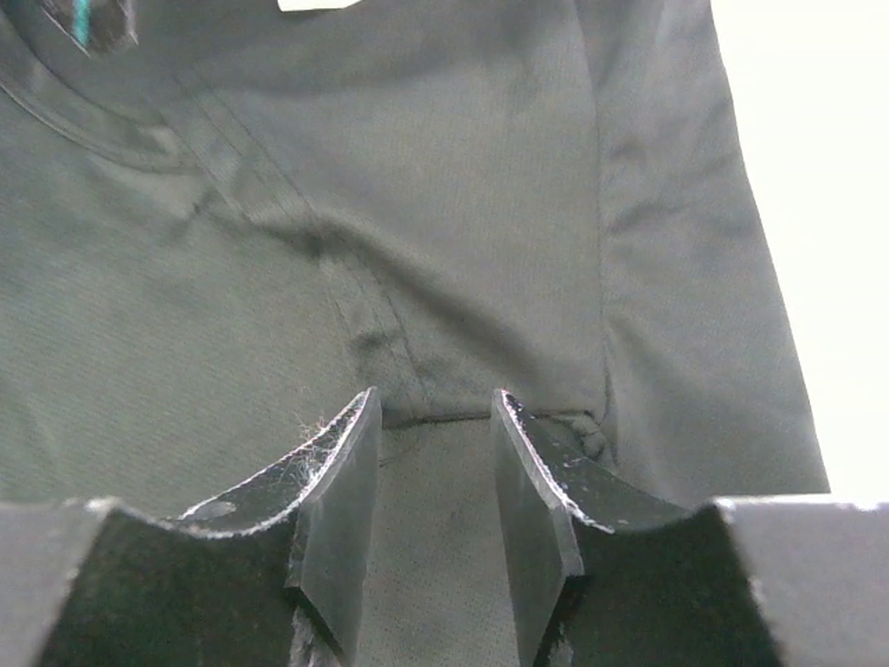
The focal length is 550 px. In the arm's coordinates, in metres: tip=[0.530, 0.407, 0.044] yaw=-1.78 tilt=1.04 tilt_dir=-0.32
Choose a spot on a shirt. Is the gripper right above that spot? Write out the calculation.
Shirt: at (417, 207)
Going straight down, the gripper lands at: (422, 412)
Gap right in the image ≈ -0.002 m
Gap up in the image ≈ 0.067 m
Image right, in the arm's axes = (cos(yaw), sin(yaw)) = (cos(-1.78), sin(-1.78)) = (-0.208, -0.978)
Image up, in the arm's axes = (-sin(yaw), cos(yaw)) = (0.978, -0.208)
Move = gap right × image right + gap up × image up = -0.002 × (-0.208, -0.978) + 0.067 × (0.978, -0.208) = (0.066, -0.012) m
New position = tip + move = (0.530, 0.407) + (0.066, -0.012) = (0.596, 0.395) m
Length of the move = √(0.066² + (-0.012)²) = 0.067 m
Lined up (within 0.02 m)? 0.067 ≥ 0.02, so no
